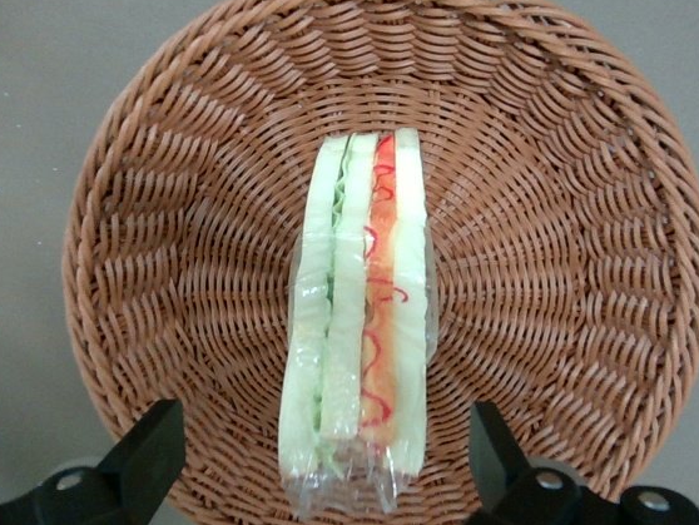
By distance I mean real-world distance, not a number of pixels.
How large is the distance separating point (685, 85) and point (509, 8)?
121 mm

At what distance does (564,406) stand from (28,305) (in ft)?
1.017

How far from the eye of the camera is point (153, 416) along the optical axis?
0.449 feet

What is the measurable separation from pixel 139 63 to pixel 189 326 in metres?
0.145

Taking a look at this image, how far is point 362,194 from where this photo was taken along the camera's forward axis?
198 mm

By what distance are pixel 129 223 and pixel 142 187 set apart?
0.019 metres

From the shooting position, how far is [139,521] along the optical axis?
0.122 metres

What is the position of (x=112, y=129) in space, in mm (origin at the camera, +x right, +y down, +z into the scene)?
(-103, -58, 213)

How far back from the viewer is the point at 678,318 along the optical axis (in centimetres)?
20.7

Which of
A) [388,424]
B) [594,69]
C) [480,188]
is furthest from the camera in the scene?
[480,188]

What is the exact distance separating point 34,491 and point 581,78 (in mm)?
225

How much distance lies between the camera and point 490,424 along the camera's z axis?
129mm

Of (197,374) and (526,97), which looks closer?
(526,97)

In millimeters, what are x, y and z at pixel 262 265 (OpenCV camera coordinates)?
(-46, 1, 263)

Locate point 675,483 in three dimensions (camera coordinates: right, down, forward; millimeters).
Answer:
(196, 133, 286)

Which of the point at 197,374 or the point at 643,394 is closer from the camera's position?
the point at 643,394

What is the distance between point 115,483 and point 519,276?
20.3cm

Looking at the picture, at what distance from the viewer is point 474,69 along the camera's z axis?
224mm

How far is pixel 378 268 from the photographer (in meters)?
0.182

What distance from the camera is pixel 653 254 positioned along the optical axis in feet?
0.709

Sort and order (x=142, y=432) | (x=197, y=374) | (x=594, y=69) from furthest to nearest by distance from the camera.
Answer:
1. (x=197, y=374)
2. (x=594, y=69)
3. (x=142, y=432)

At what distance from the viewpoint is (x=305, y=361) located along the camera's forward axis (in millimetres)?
169
